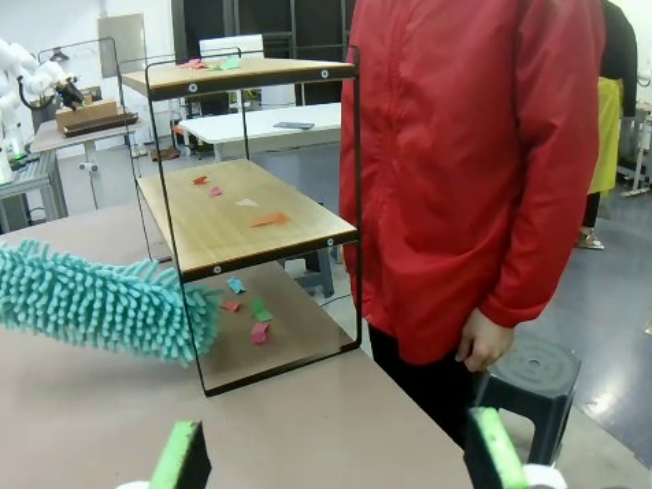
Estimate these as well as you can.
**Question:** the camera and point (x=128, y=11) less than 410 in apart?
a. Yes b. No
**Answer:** a

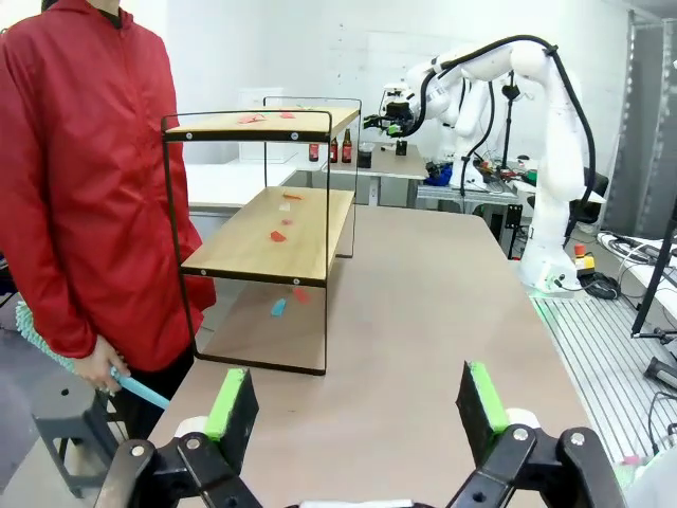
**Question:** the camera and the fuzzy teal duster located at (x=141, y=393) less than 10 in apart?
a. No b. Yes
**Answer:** a

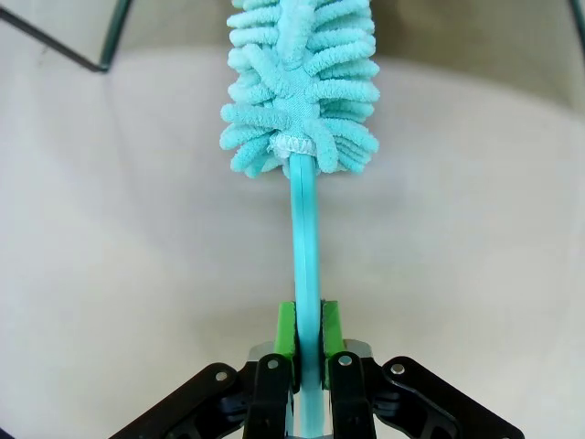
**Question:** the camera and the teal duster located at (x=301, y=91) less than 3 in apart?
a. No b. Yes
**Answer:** a

